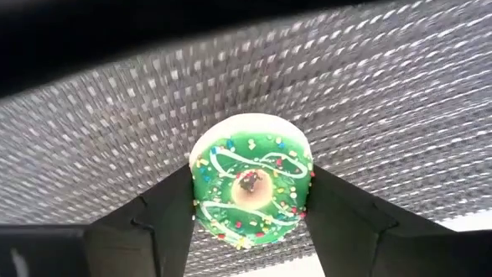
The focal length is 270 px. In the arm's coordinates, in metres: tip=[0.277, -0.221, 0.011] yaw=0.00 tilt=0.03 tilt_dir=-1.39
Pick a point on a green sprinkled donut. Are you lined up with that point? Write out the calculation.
Green sprinkled donut: at (251, 164)
Spot straight below the gripper: (250, 176)
Error right in the picture ≈ -0.001 m
Error up in the picture ≈ 0.013 m
Picture right, in the arm's axes = (cos(yaw), sin(yaw)) = (cos(0.00), sin(0.00)) = (1.000, 0.000)
Picture up, in the arm's axes = (-sin(yaw), cos(yaw)) = (0.000, 1.000)
Move = error right · picture right + error up · picture up = -0.001 · (1.000, 0.000) + 0.013 · (0.000, 1.000) = (-0.001, 0.013) m
Target = tip + move = (0.277, -0.221) + (-0.001, 0.013) = (0.276, -0.208) m
Length of the move = √((-0.001)² + 0.013²) = 0.013 m
Lined up (within 0.02 m)? 0.013 < 0.02, so yes
